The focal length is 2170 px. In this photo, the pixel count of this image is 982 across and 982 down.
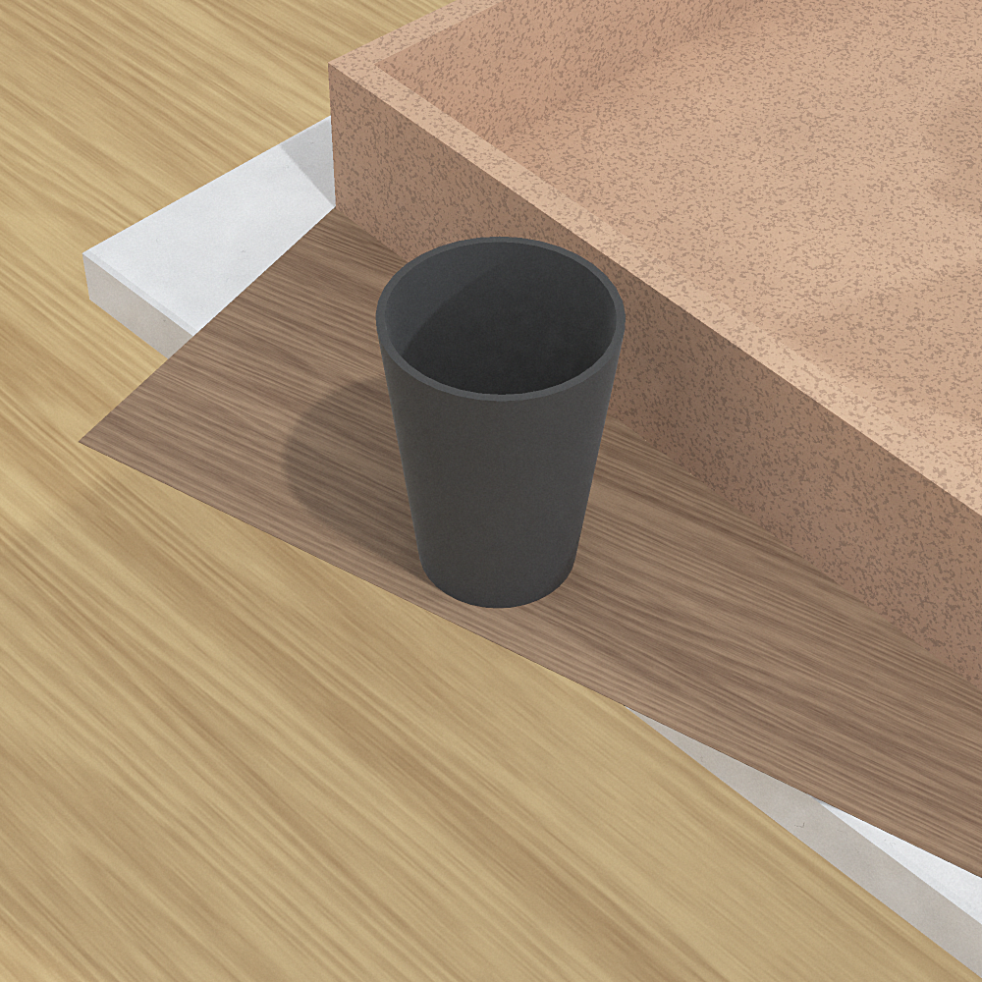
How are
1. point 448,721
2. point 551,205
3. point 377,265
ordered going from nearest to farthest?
point 551,205 < point 377,265 < point 448,721

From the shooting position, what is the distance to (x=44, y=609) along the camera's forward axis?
5.407 ft

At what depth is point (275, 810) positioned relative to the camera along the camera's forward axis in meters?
1.518

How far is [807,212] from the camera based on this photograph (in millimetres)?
931

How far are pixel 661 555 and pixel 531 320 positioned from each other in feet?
0.335

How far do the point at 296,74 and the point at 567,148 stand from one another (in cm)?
123.0

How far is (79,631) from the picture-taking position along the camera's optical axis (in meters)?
1.632

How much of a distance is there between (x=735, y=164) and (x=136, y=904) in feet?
2.453

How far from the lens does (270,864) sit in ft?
4.878

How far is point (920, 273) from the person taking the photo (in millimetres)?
903

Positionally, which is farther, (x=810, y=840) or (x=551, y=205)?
(x=551, y=205)

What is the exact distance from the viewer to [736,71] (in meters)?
1.004

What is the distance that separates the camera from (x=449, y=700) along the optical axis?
1.589 metres

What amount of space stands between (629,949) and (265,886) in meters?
0.251

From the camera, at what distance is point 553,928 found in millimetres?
1453

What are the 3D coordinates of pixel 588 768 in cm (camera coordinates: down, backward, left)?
(19.8, -154.6, -7.0)

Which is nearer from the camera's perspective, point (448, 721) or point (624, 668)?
point (624, 668)

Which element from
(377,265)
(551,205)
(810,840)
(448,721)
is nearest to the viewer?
(810,840)

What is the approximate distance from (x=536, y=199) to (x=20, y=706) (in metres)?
0.885

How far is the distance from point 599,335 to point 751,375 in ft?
0.205

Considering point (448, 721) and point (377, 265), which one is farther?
point (448, 721)

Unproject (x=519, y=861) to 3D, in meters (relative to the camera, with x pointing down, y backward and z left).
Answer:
(0.255, -1.490, -0.020)

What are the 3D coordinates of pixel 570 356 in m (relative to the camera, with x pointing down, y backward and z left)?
(-0.047, -0.758, -0.028)
